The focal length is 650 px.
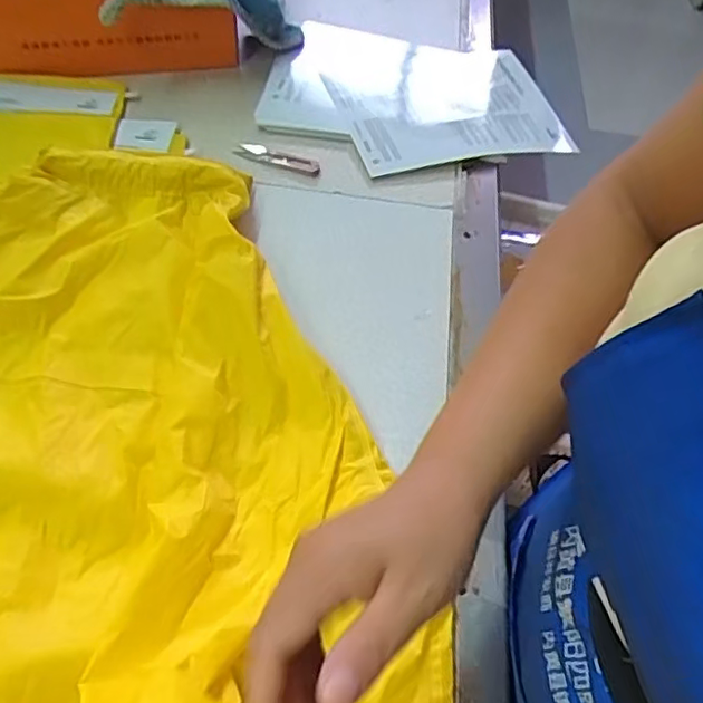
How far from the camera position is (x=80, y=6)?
67.2cm

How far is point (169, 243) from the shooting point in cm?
59.4

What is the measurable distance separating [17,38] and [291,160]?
0.330 m

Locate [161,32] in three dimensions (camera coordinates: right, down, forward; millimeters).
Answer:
(-217, -364, 737)

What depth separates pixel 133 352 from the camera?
0.546 meters

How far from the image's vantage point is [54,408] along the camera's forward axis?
0.507 metres

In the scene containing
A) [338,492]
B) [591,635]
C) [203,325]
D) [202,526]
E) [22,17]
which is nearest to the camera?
[591,635]

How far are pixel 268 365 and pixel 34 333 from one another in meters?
0.205

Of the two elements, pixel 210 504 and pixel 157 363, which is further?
pixel 157 363

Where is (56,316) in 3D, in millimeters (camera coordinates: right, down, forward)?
(-255, -30, 559)

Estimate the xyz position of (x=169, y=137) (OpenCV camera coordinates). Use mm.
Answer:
(-208, -244, 735)

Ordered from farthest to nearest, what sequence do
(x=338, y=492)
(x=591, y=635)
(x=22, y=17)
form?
(x=22, y=17), (x=338, y=492), (x=591, y=635)

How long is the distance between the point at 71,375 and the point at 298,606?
0.352 metres

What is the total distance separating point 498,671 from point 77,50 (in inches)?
30.13

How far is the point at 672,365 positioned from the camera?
21.6 centimetres

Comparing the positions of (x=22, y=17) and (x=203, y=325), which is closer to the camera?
(x=203, y=325)

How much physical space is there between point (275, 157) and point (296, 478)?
0.399m

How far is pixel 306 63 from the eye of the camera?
92.2 cm

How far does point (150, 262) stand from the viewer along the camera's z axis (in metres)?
0.580

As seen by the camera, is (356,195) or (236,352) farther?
(356,195)

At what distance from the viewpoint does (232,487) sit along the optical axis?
495 millimetres

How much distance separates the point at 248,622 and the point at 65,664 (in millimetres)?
113

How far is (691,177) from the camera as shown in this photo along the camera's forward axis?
1.098 ft
